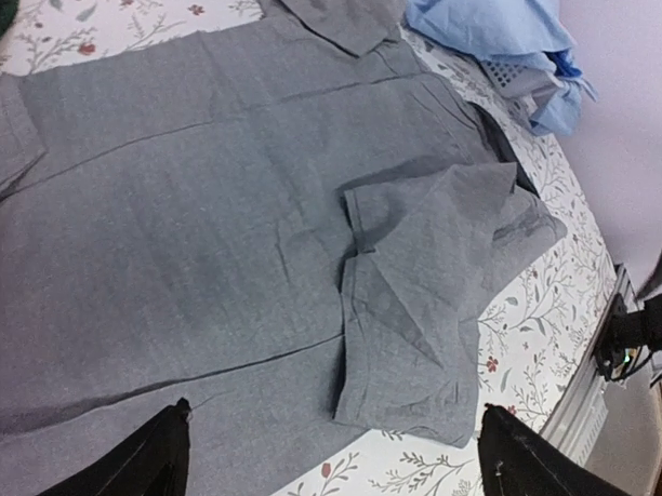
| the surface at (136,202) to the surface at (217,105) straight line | 107 mm |
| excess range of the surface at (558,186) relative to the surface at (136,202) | 319 mm |
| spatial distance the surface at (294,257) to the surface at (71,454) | 200 mm |
